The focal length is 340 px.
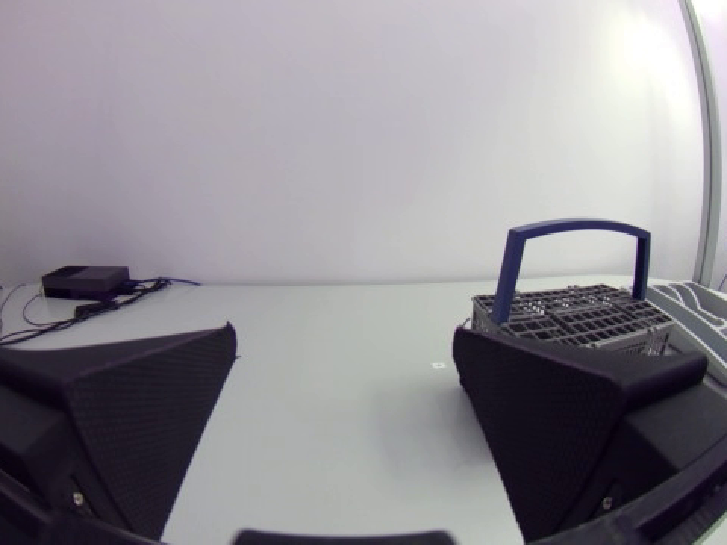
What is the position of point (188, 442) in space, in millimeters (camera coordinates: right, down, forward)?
(-44, 45, 72)

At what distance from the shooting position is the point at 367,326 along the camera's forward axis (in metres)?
0.59

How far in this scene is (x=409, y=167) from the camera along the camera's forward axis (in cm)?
75.9

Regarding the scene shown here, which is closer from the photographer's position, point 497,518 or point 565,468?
point 565,468

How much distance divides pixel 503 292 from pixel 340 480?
0.22 metres

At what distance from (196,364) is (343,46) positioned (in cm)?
79.3

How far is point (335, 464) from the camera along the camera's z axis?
0.28 metres

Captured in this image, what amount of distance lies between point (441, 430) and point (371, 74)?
0.71 m

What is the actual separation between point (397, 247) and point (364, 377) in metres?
0.43

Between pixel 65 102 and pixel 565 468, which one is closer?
pixel 565 468

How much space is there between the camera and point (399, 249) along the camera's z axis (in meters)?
0.81

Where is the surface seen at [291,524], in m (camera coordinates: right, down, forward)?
(-0.052, 0.200, 0.212)

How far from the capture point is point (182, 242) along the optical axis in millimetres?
755

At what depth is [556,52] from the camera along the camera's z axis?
0.70 metres

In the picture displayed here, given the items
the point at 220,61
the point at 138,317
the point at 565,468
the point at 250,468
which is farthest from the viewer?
the point at 220,61

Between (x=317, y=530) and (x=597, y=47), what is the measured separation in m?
1.25

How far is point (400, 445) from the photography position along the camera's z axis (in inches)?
12.15

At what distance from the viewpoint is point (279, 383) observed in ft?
1.35

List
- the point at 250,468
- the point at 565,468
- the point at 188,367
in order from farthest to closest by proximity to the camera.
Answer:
the point at 250,468 > the point at 188,367 > the point at 565,468

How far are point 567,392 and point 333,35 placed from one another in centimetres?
82.6

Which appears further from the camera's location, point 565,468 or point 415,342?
point 415,342

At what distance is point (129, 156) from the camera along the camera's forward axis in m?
0.68

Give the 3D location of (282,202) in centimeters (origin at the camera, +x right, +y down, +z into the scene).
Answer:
(-18.4, -15.9, 75.3)
